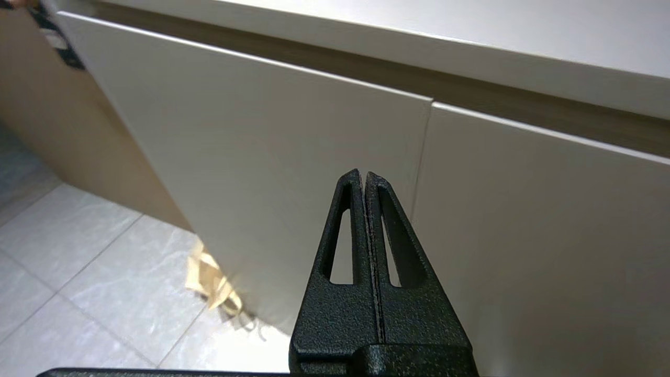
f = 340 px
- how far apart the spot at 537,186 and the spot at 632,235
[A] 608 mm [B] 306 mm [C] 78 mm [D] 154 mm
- [C]
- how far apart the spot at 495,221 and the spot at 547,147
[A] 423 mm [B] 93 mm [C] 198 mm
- [B]
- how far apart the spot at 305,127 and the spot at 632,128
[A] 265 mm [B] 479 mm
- [A]
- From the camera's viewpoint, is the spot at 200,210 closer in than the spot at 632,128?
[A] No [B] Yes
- [A]
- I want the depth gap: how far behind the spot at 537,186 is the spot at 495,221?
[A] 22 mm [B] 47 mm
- [B]
